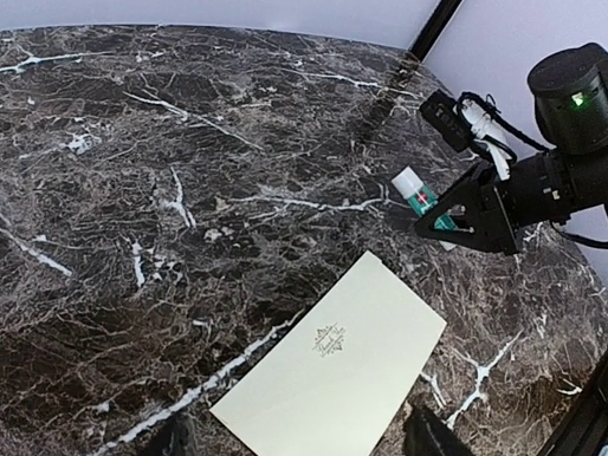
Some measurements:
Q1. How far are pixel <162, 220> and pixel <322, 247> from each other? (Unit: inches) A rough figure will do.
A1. approx 6 in

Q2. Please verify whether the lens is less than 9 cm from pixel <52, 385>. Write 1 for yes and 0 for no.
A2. 0

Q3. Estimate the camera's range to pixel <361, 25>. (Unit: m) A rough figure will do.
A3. 0.75 m or so.

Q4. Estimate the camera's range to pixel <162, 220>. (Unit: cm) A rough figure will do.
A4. I'd estimate 33 cm.

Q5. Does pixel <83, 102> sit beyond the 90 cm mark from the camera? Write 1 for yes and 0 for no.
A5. 0

